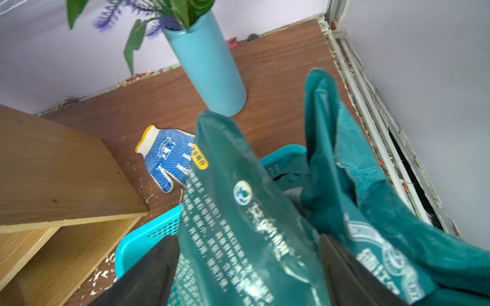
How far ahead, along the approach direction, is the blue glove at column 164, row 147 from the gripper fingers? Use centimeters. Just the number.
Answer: 31
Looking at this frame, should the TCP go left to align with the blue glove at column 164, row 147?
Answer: Yes.
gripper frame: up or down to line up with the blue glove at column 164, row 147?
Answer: down
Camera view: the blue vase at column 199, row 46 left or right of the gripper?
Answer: left
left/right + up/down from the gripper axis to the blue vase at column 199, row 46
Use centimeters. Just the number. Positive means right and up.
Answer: (-7, 10)
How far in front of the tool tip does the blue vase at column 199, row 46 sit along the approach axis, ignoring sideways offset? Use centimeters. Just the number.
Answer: 21
